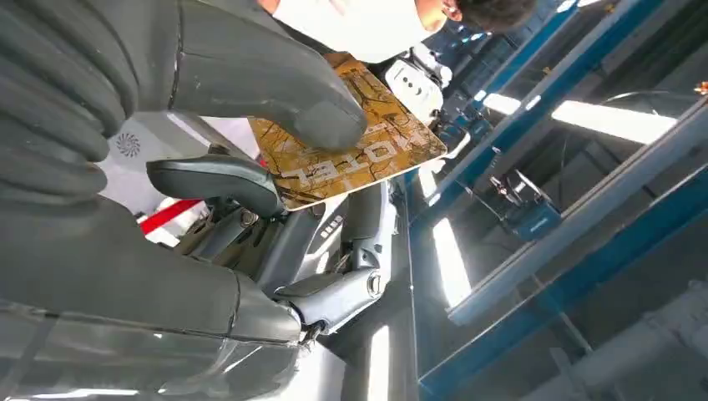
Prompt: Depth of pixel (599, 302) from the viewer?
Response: ~208 cm

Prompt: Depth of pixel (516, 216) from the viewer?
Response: ~231 cm

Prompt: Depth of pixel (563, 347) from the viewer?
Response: ~212 cm

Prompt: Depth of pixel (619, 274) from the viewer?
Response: ~205 cm

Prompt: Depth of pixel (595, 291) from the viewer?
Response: ~213 cm

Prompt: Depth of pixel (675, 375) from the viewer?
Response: ~163 cm

